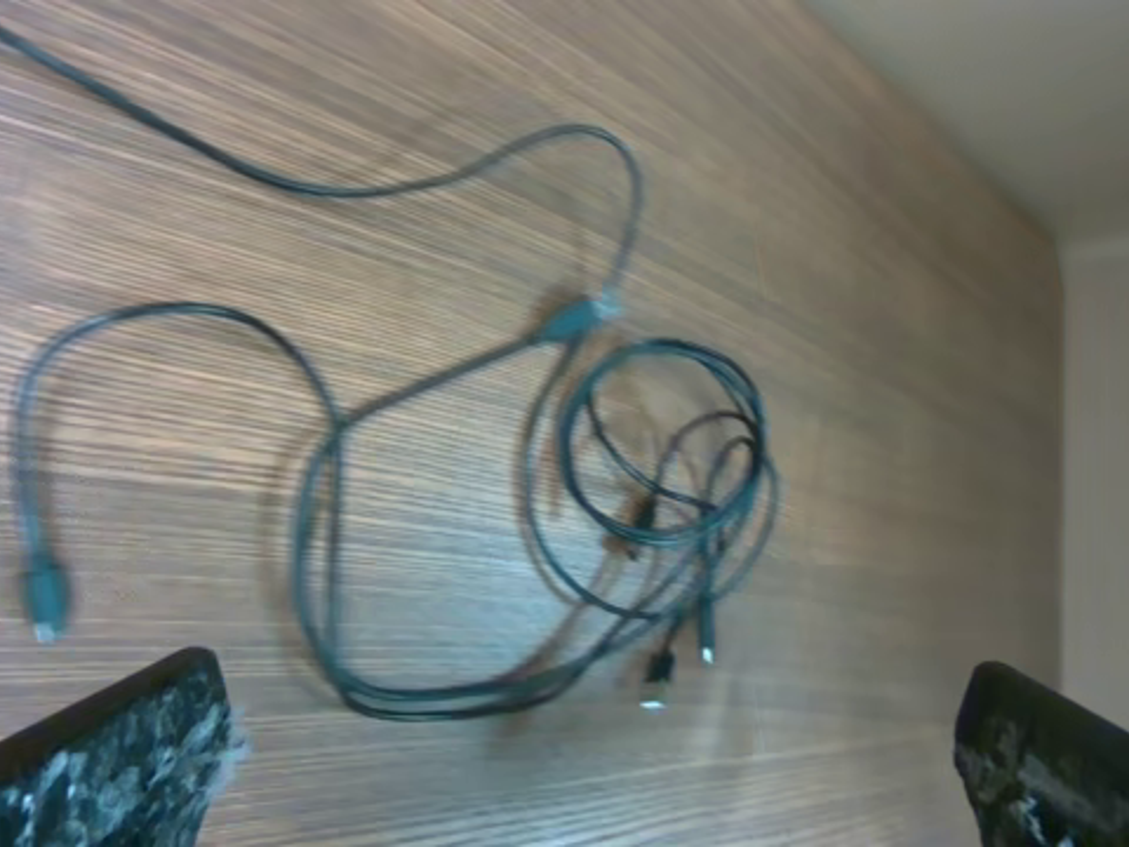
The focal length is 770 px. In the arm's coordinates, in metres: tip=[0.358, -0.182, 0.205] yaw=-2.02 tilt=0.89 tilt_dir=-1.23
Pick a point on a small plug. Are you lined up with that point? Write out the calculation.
Small plug: pixel (662, 662)
Where the gripper would land if lowered straight down: (182, 580)
Offset right in the picture: about 0.232 m
Offset up in the picture: about -0.051 m
Picture right, in the arm's axes = (cos(yaw), sin(yaw)) = (cos(-2.02), sin(-2.02)) = (-0.434, -0.901)
Picture up, in the arm's axes = (-sin(yaw), cos(yaw)) = (0.901, -0.434)
Move = offset right * picture right + offset up * picture up = 0.232 * (-0.434, -0.901) + (-0.051) * (0.901, -0.434) = (-0.147, -0.187) m
Goal = tip + move = (0.358, -0.182) + (-0.147, -0.187) = (0.211, -0.369) m
Length of the move = sqrt((-0.147)^2 + (-0.187)^2) = 0.238 m
Lined up (within 0.02 m)? 0.238 >= 0.02, so no
